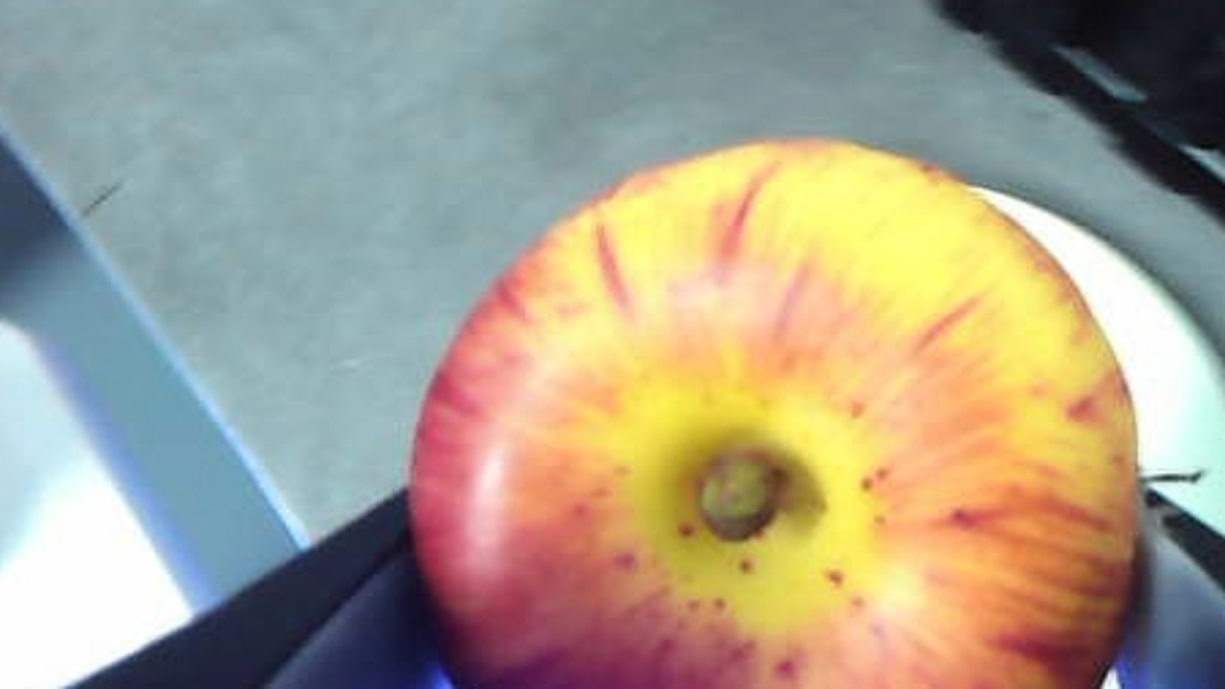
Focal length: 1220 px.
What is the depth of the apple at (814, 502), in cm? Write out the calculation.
Physical span: about 6.9 cm
Opposite edges: (414, 538), (1132, 474)
Span in pixels = sqrt((1132 - 414)^2 + (538 - 474)^2) = 721 px
Distance from the camera = focal length * physical span / span in pixels = 1220 * 6.9 / 721 = 11.7 cm
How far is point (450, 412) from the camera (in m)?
0.12
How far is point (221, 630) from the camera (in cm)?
9.6
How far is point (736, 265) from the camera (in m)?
0.12
